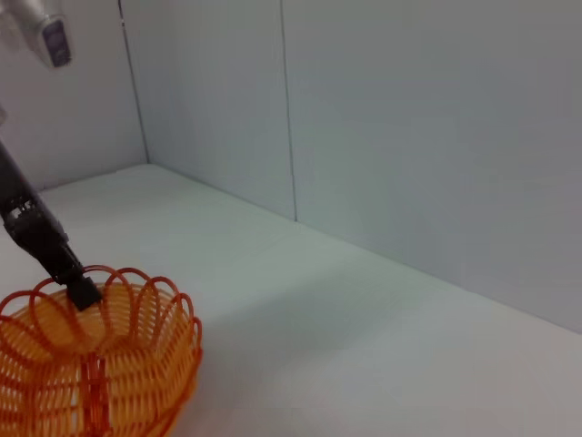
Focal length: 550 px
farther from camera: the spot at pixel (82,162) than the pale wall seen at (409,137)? yes
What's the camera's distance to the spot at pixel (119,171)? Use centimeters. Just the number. 87.1
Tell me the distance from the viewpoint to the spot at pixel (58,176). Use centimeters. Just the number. 80.9
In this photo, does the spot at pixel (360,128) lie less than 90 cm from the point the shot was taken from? yes
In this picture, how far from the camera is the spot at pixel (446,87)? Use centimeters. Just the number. 43.3
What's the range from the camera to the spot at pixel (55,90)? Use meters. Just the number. 0.769
